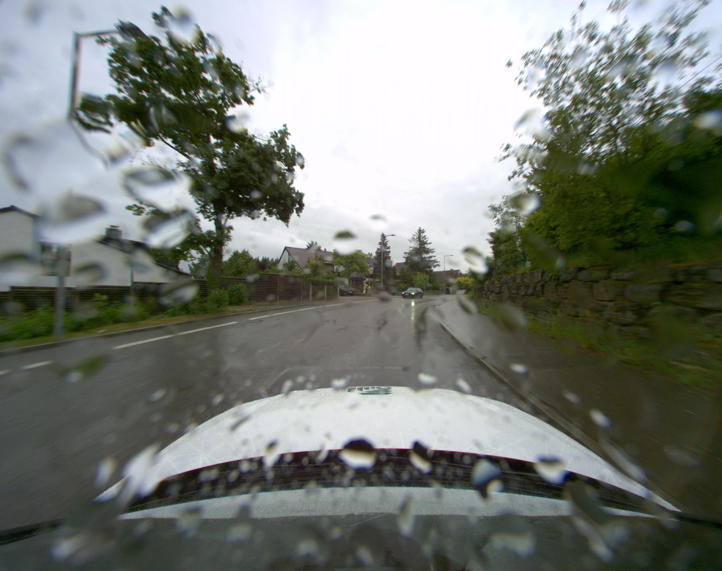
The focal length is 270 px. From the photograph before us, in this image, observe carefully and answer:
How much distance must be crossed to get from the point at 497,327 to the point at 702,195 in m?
5.93

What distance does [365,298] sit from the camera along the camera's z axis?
97.2 feet

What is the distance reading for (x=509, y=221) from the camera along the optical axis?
43.0 feet

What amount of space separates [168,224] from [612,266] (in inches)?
681

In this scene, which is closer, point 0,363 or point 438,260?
point 0,363

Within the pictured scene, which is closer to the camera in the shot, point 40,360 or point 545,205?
point 40,360

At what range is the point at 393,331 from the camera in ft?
29.2

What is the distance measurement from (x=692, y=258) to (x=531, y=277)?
184 inches

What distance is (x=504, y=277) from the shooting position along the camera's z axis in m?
12.3

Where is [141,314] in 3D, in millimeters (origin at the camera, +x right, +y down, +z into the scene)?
(-8330, 1112, 10003)

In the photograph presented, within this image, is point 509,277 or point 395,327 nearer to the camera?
point 395,327

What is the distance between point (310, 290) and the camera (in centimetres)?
2311

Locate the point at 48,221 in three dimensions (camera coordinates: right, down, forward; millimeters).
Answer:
(-20480, -3957, 17432)

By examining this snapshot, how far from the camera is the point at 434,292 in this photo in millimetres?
53436

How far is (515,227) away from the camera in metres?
12.7

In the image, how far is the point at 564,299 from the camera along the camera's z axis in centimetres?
740

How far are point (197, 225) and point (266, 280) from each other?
26.9 ft

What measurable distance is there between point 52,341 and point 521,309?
501 inches

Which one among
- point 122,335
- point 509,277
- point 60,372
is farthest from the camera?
point 509,277

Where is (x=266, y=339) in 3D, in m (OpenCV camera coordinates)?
(-2.68, 1.49, 7.30)

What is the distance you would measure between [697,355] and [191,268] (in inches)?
2150

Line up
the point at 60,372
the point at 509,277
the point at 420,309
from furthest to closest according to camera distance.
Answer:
the point at 420,309, the point at 509,277, the point at 60,372

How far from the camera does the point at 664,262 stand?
5.31 m
